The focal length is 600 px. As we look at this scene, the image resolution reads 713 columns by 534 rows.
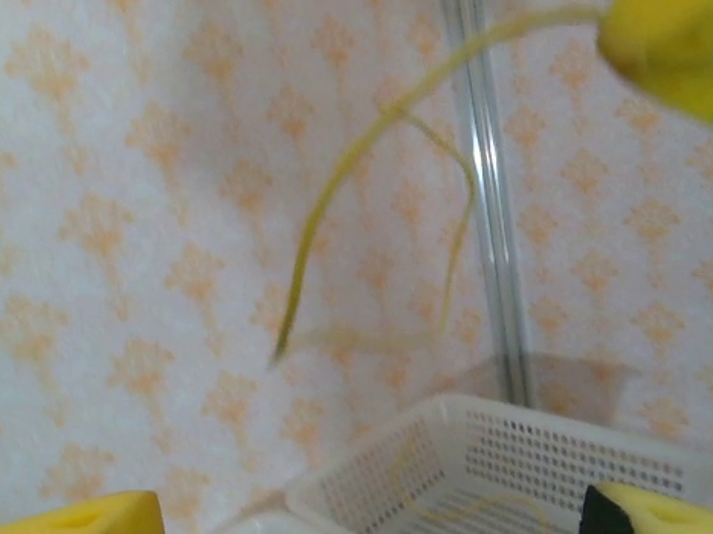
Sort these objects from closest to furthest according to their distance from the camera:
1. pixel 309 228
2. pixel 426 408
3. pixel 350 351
1. pixel 309 228
2. pixel 350 351
3. pixel 426 408

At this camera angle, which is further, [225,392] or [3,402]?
[225,392]

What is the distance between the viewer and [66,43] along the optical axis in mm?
458

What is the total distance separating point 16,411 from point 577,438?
1.676 ft

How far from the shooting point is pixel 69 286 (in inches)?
18.25

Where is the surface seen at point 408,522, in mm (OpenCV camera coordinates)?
(59, 288, 660)

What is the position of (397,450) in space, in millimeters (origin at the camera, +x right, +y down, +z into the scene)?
(48, 213, 684)

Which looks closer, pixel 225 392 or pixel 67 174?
pixel 67 174

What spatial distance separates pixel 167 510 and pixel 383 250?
352mm

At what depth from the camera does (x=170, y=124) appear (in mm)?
515

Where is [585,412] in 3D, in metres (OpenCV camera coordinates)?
(0.312, 0.198, 0.803)

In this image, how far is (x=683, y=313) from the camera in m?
0.674

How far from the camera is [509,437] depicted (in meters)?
0.667

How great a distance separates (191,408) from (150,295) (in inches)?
4.33

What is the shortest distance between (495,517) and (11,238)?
1.769ft

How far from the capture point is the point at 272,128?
58.5cm

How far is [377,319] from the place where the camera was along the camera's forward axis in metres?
0.691

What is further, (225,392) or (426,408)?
(426,408)

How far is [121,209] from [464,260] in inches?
17.86

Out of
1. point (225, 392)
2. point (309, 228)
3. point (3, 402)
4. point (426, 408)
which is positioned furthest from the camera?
point (426, 408)

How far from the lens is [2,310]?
0.433m

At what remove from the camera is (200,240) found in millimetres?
538

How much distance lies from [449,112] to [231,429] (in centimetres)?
46.4
